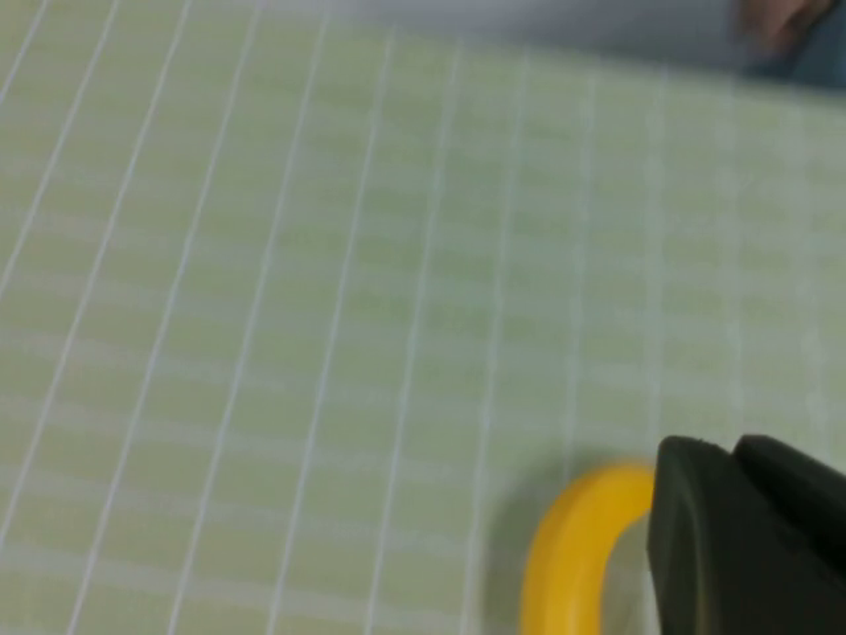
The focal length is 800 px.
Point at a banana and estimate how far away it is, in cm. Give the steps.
Position in the image: (569, 557)
Endpoints: (536, 529), (609, 558)
Apparent size = √((609 - 536)² + (558 - 529)²) = 79 px
Real size ≈ 3.8 cm
Depth = focal length · real size / apparent size = 800 · 3.8 / 79 = 38.5 cm
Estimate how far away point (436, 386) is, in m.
0.467
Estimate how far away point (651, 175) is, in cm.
54.3
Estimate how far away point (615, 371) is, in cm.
47.8
